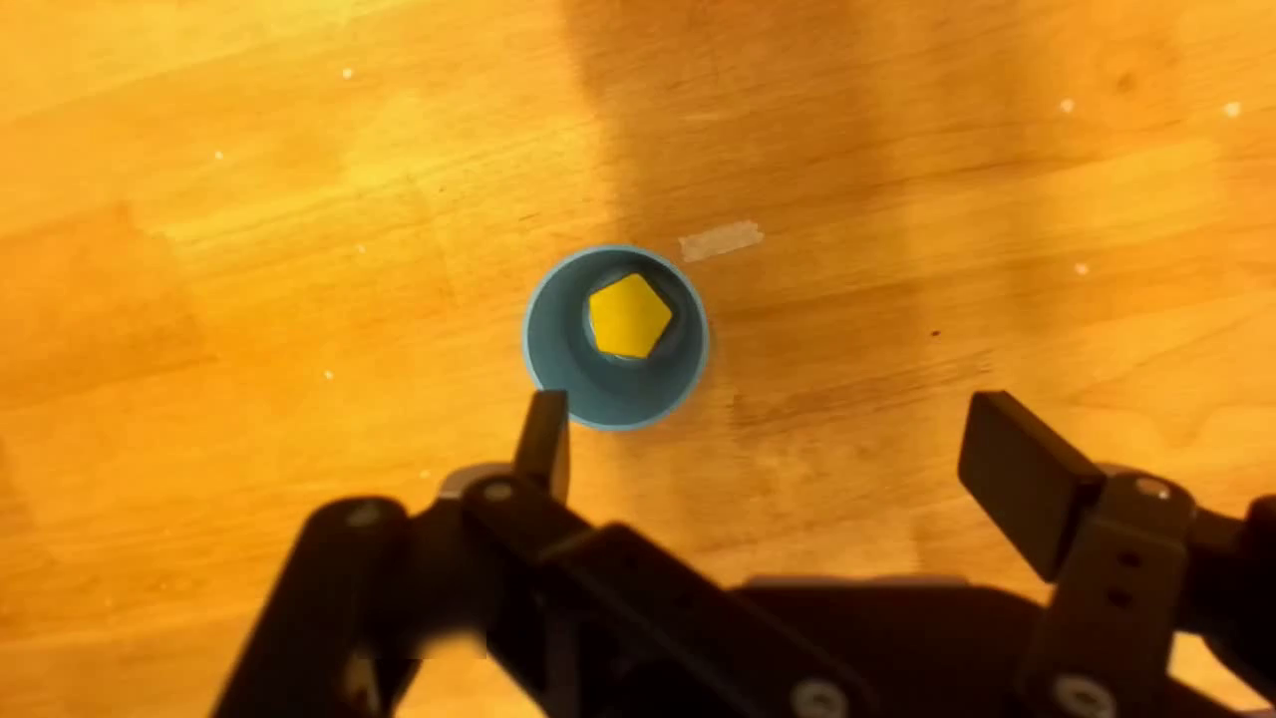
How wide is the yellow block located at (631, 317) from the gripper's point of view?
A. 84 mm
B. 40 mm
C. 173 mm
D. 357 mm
B
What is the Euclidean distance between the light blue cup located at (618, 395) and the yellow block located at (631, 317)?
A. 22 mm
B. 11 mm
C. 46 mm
C
